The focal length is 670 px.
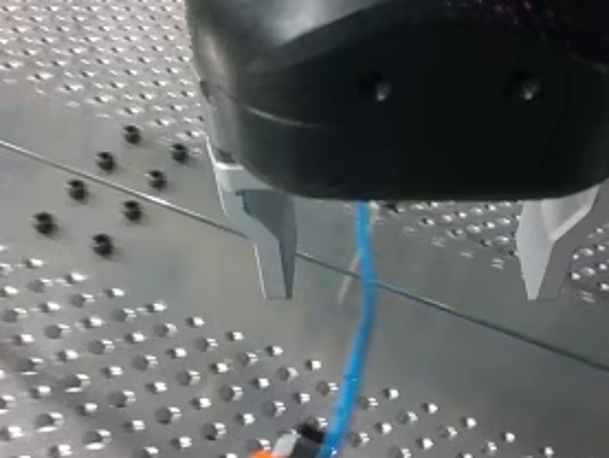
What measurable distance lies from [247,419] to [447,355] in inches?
4.43

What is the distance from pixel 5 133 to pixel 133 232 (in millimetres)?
101

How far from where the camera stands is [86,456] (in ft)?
0.862

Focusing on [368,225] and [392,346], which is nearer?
[392,346]

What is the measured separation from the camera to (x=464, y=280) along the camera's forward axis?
389 millimetres

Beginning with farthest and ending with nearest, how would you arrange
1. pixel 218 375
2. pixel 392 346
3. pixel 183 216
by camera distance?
pixel 183 216 > pixel 392 346 > pixel 218 375

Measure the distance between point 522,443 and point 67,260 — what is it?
0.235m

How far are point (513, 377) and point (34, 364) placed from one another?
22.8cm

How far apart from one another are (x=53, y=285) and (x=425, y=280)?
0.195m

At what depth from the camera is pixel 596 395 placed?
0.346 metres

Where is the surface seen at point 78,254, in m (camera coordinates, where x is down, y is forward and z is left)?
(0.012, 0.337, 0.110)

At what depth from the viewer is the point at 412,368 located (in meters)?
0.330

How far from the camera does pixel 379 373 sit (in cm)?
32.4

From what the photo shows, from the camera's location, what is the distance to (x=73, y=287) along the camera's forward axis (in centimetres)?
32.1

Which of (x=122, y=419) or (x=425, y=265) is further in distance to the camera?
(x=425, y=265)

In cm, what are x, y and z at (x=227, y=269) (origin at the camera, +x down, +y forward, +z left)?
(2.1, 35.2, 4.0)

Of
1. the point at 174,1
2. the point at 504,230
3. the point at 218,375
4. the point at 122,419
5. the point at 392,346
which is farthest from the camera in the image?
the point at 174,1

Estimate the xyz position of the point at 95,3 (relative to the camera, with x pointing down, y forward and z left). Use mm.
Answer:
(-169, 523, 156)

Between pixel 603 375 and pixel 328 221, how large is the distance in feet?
0.584

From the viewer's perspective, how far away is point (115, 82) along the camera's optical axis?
1.485ft

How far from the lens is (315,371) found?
12.44 inches

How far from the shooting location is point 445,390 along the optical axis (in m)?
0.325
